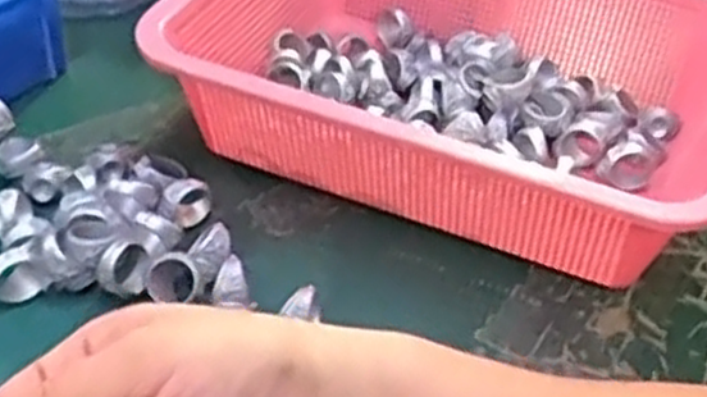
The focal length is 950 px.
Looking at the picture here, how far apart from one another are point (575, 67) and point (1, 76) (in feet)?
1.098

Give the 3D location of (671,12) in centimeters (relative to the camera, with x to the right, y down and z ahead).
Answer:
(18.8, -11.0, 55.2)

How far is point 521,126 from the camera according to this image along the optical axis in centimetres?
53.5

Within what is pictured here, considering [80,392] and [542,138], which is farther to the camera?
[542,138]

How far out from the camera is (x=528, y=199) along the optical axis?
429mm

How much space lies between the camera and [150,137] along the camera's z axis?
0.538m

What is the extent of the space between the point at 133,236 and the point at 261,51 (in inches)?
6.35

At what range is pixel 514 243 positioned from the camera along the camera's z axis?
0.472 metres

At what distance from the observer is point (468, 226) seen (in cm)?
47.9

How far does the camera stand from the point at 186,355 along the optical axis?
0.890 feet

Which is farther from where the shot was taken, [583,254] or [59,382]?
[583,254]

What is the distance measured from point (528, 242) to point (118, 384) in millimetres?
250

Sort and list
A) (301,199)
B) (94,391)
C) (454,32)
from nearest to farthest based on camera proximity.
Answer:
(94,391) < (301,199) < (454,32)

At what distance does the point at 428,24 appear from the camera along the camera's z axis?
0.610 meters

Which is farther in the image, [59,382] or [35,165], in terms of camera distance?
[35,165]

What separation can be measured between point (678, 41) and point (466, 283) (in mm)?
210

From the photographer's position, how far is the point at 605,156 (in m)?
0.520

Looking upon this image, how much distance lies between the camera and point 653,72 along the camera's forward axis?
0.567 metres

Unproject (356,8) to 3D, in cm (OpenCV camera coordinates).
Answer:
(0.2, -12.4, 61.9)

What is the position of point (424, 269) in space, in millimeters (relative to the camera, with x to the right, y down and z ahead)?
(36, 36, 476)

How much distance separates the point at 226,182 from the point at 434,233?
0.375ft

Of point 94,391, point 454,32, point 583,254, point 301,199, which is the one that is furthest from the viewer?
point 454,32

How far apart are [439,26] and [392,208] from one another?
168mm
